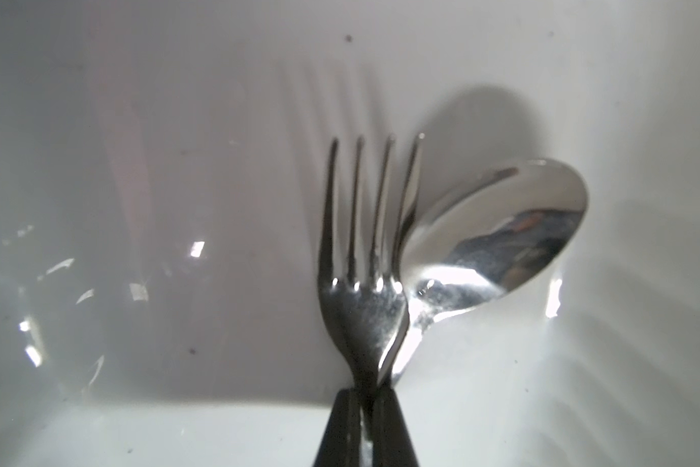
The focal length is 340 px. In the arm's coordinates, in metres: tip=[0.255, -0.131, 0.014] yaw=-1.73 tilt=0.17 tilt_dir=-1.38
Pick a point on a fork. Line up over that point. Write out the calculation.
Fork: pixel (362, 301)
Spot straight below the gripper: (359, 396)
Gap right in the picture ≈ 0.001 m
Gap up in the picture ≈ 0.035 m
Picture right, in the arm's axes = (cos(yaw), sin(yaw)) = (cos(-1.73), sin(-1.73)) = (-0.159, -0.987)
Picture up, in the arm's axes = (-sin(yaw), cos(yaw)) = (0.987, -0.159)
Move = gap right × picture right + gap up × picture up = 0.001 × (-0.159, -0.987) + 0.035 × (0.987, -0.159) = (0.034, -0.007) m
New position = tip + move = (0.255, -0.131) + (0.034, -0.007) = (0.289, -0.138) m
Length of the move = √(0.034² + (-0.007)²) = 0.035 m
Lined up before the move (within 0.02 m)? 0.035 ≥ 0.02, so no
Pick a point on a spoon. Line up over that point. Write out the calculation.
Spoon: pixel (494, 232)
Spot straight below the gripper: (359, 396)
Gap right in the picture ≈ 0.027 m
Gap up in the picture ≈ 0.054 m
Picture right, in the arm's axes = (cos(yaw), sin(yaw)) = (cos(-1.73), sin(-1.73)) = (-0.159, -0.987)
Picture up, in the arm's axes = (-sin(yaw), cos(yaw)) = (0.987, -0.159)
Move = gap right × picture right + gap up × picture up = 0.027 × (-0.159, -0.987) + 0.054 × (0.987, -0.159) = (0.049, -0.035) m
New position = tip + move = (0.255, -0.131) + (0.049, -0.035) = (0.304, -0.166) m
Length of the move = √(0.049² + (-0.035)²) = 0.060 m
Lined up before the move (within 0.02 m)? 0.060 ≥ 0.02, so no
